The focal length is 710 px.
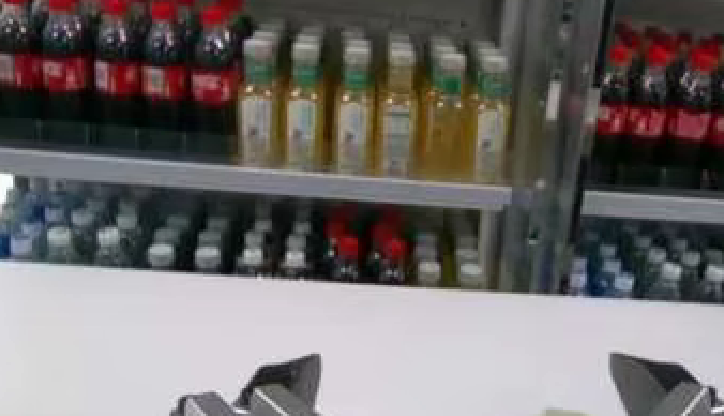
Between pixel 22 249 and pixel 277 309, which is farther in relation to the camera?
pixel 22 249

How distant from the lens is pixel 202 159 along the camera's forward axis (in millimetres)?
1113

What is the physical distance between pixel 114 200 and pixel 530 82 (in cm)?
75.1

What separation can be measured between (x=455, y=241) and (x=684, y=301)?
0.416 m

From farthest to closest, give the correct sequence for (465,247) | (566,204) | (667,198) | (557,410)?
(465,247)
(667,198)
(566,204)
(557,410)

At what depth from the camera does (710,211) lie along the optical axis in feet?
3.639

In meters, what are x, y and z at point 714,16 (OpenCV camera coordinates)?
(0.705, -0.383, 1.345)

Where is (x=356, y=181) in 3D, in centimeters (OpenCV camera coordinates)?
(-0.5, -4.1, 109.2)

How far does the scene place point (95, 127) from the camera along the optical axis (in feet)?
3.616

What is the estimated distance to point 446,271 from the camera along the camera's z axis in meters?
1.232

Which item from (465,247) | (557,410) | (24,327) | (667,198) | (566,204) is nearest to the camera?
(557,410)

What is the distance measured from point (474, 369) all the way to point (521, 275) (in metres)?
0.612

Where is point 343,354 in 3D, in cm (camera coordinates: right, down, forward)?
(-1.1, 10.1, 49.3)

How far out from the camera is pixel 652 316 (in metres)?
0.573

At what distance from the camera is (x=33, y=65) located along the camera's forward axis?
3.503ft

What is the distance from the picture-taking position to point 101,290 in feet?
1.823

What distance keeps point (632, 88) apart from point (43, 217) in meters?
1.011

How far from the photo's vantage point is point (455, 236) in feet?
4.274

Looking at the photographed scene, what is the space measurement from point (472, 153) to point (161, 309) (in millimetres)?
677

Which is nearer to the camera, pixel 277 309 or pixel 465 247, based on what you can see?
pixel 277 309

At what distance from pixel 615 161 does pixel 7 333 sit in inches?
36.30

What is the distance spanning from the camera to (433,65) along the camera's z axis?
3.614 ft

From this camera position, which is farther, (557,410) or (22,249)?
(22,249)
